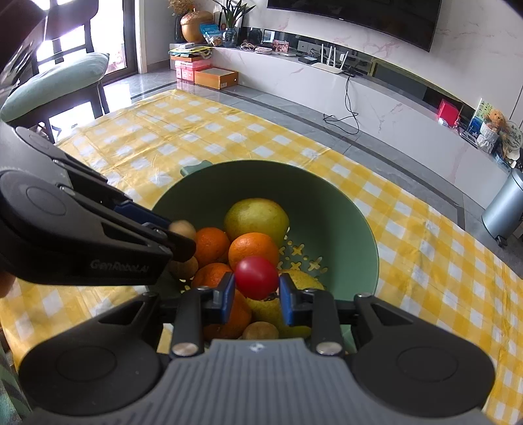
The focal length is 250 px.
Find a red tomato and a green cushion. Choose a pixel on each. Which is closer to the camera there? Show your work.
Red tomato: at (257, 278), depth ≈ 13.6 cm
Green cushion: at (71, 76), depth ≈ 53.3 cm
Comparison: 13.6 < 53.3
Closer: red tomato
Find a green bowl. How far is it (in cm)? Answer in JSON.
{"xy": [331, 242], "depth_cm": 25.1}
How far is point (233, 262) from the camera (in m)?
0.206
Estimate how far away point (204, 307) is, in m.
0.092
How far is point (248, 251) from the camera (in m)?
0.200
